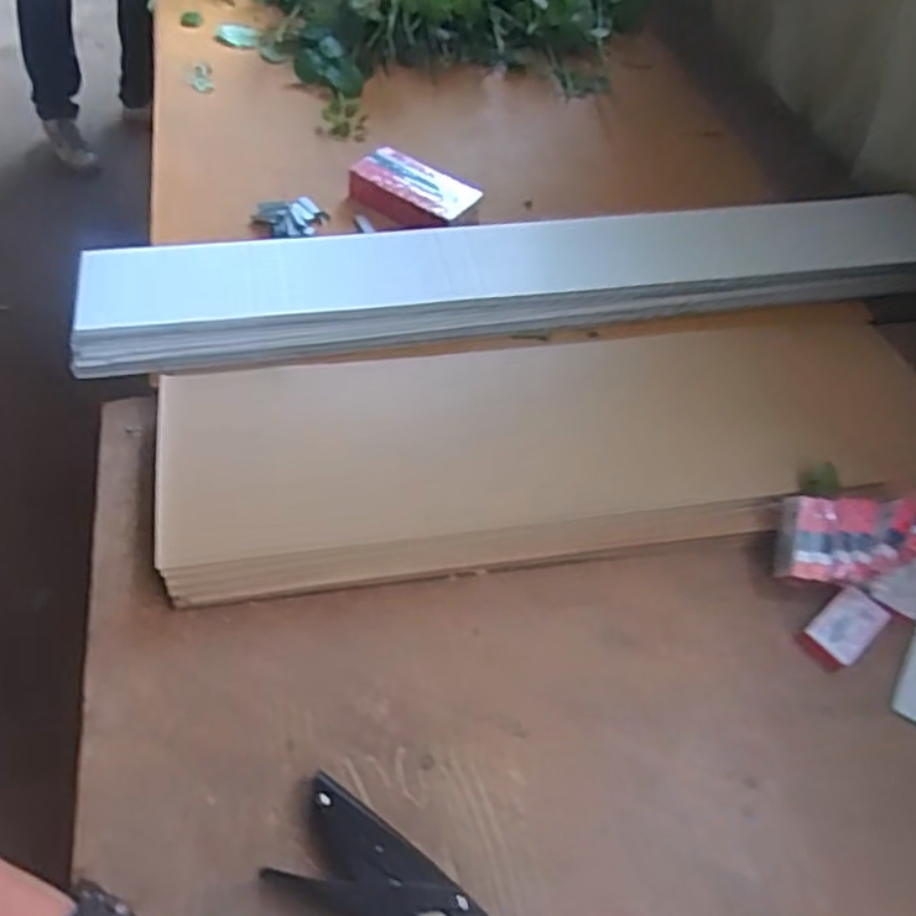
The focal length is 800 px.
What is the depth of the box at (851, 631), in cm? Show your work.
Edges: (873, 599), (819, 659)
True size ≈ 6.6 cm
Size in the image = sqrt((873 - 819)^2 + (659 - 599)^2) = 81 px
Depth = focal length * true size / size in the image = 800 * 6.6 / 81 = 65.2 cm
